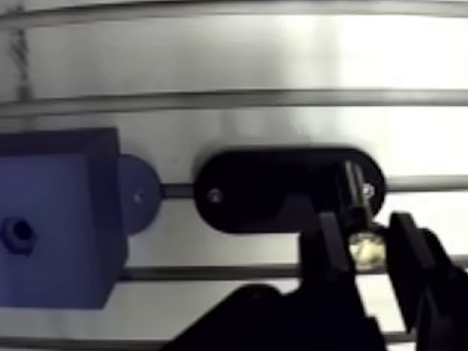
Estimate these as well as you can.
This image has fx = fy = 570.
Question: For a two-finger grasp, how wide is the black oval holder at 263,188? A rough figure will do. Say it as you would aloud.
Answer: Five centimetres

Question: I'm curious how long the black oval holder at 263,188 is. A rough figure will do. Say it as you would aloud.
Answer: Ten centimetres

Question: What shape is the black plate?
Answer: A long rounded oval

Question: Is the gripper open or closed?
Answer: It looks mostly closed, with its fingers around a small object.

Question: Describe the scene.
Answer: A blue box-like fixture and a black plate with screws are mounted on a pale surface crossed by dark grooves. Dark gripper fingers reach in from the bottom right, with a small shiny yellowish object between them.

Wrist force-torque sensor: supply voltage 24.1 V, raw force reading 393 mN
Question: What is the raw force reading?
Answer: 393 mN

